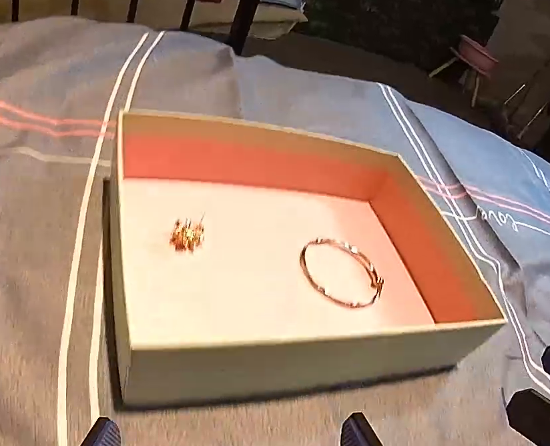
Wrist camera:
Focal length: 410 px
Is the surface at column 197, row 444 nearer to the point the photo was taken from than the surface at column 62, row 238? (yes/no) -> yes
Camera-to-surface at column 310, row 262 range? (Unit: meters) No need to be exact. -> 0.25
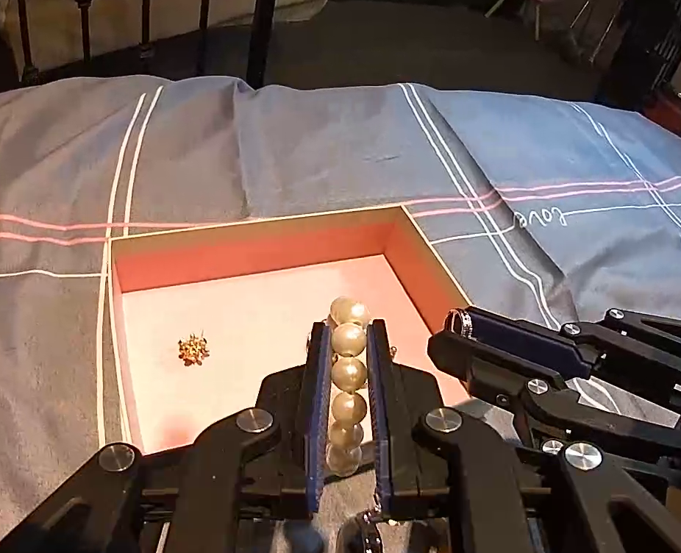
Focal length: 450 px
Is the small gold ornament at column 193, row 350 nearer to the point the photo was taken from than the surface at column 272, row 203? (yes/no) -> yes
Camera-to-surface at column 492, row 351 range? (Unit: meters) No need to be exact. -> 0.16
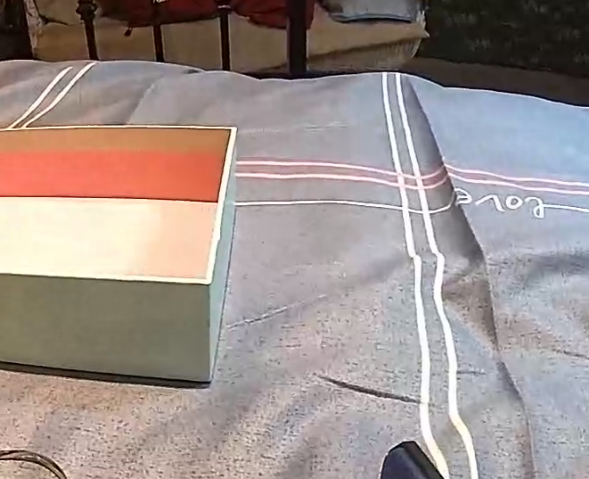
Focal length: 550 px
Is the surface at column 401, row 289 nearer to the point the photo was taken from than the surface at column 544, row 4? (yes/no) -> yes
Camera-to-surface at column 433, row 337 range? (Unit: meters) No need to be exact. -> 0.24
